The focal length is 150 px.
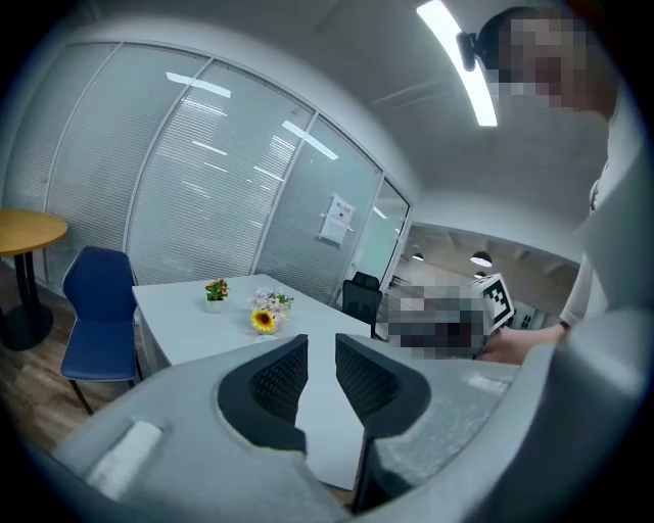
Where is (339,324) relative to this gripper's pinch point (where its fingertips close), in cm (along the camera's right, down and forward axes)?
(8.9, 36.6, 84.3)

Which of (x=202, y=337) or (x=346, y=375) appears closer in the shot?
(x=346, y=375)

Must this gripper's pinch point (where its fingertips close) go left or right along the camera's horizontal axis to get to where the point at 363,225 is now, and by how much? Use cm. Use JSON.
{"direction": "right", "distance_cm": 49.8}

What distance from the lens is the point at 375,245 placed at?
7.499 feet

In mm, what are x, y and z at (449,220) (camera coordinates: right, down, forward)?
(2089, -673, 2135)

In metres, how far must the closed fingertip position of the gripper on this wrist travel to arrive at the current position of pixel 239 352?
0.067

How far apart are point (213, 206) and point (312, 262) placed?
3.564 ft

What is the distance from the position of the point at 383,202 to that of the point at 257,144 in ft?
5.986

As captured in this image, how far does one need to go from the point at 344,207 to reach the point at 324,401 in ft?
5.632

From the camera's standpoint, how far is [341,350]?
9.6 centimetres

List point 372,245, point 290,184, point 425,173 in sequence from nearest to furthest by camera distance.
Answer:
1. point 290,184
2. point 372,245
3. point 425,173

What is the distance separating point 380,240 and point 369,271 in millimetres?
517

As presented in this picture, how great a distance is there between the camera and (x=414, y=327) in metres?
0.184

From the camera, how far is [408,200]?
96.36 inches

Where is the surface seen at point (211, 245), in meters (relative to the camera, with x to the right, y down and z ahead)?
(-0.930, -0.117, 1.087)

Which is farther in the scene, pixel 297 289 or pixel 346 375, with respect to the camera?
pixel 297 289

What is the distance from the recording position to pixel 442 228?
88.60 inches

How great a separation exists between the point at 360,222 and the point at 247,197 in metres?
1.341

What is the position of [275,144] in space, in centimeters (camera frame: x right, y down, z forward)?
(-42.9, -100.4, 111.6)

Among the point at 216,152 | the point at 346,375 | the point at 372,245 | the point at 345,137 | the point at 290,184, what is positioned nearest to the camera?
the point at 346,375

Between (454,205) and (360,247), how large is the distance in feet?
6.191

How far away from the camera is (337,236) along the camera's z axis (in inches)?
69.87

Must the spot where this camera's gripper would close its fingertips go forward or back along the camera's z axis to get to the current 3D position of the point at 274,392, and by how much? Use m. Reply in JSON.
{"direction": "back", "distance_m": 0.043}

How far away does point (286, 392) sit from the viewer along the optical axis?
0.076m

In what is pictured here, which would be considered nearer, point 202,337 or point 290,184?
point 202,337

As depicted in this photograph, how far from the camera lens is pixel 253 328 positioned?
60.8 centimetres

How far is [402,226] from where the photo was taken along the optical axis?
2.607 metres
